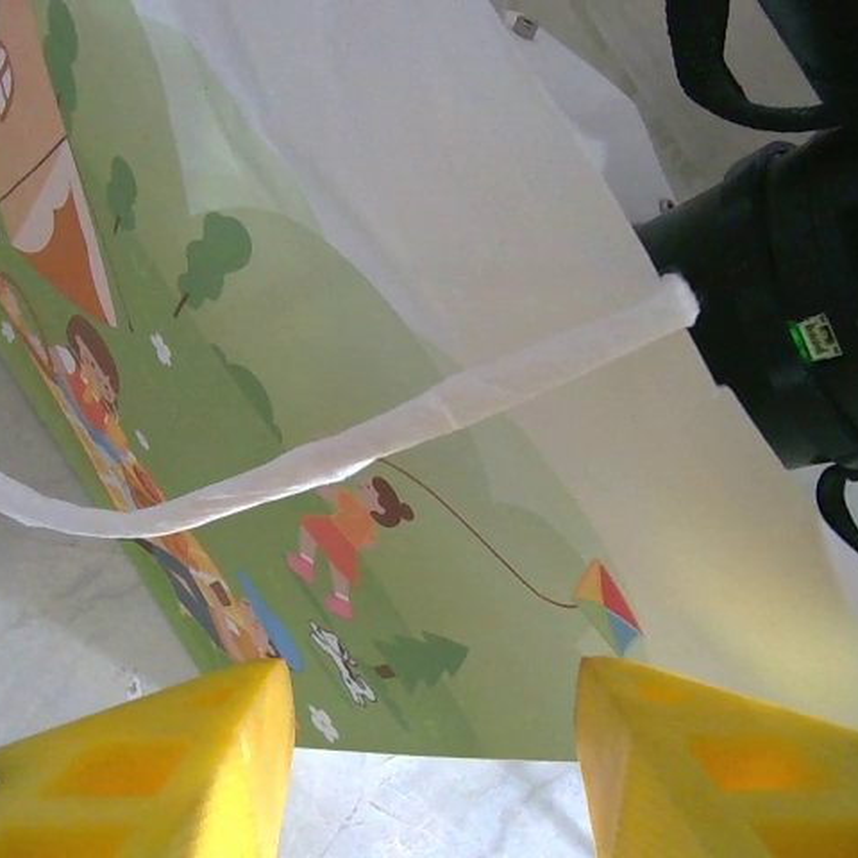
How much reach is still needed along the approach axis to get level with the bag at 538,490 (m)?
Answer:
0.028 meters
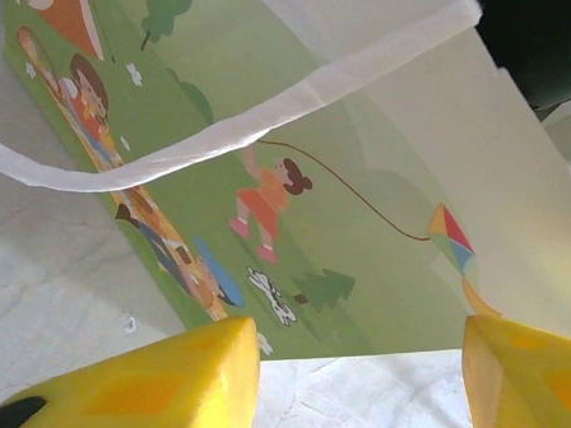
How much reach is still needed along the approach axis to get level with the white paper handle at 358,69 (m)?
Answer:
0.022 meters
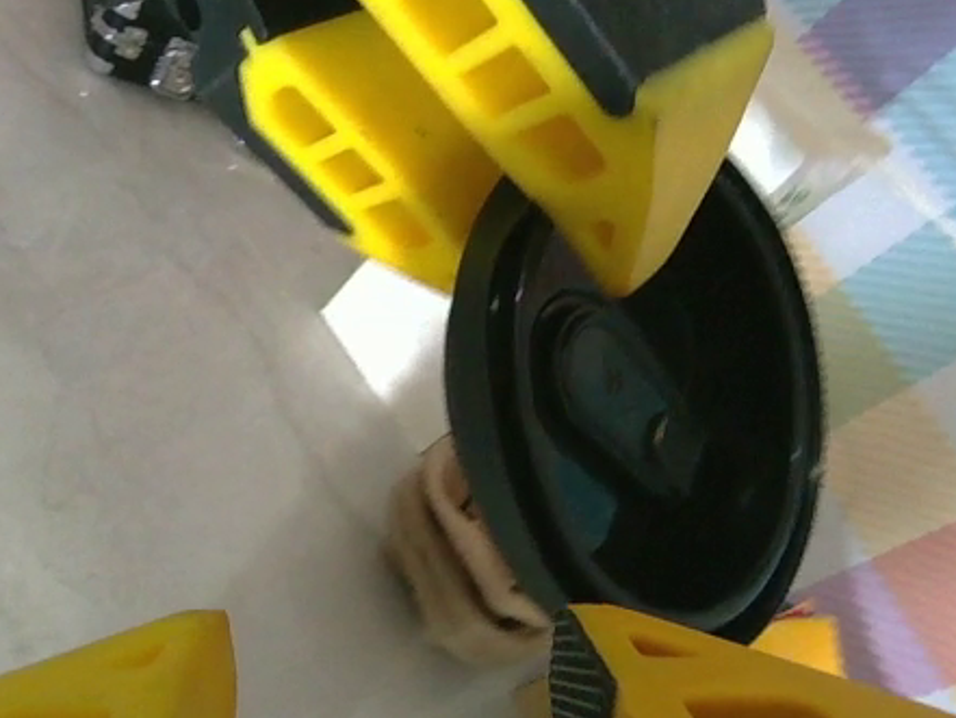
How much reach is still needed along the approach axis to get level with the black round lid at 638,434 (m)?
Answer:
0.056 meters
